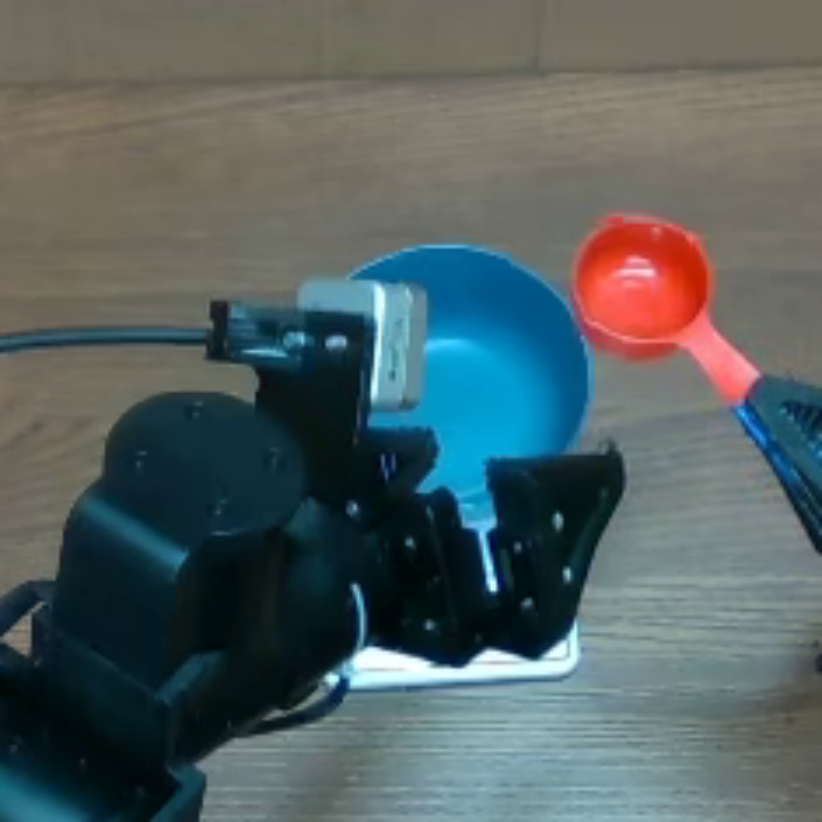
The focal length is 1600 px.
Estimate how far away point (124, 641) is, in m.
0.44
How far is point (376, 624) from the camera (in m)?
0.54
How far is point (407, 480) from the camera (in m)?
0.65
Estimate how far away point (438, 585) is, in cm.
53.3
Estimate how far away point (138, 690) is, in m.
0.46
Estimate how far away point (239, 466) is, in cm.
44.2
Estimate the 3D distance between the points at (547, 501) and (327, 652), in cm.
8.8
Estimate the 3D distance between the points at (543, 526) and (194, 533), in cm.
14.5
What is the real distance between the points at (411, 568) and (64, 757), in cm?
14.4
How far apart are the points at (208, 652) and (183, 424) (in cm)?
6.7
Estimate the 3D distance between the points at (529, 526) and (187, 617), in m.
0.14
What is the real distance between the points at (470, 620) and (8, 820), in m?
0.17
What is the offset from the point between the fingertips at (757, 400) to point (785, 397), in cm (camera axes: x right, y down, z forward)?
1.1, -0.1, -0.7
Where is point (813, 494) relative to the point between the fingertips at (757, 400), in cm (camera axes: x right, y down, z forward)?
2.1, 4.5, -2.0
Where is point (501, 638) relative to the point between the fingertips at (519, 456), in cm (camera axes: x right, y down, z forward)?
-1.1, 7.0, -6.7
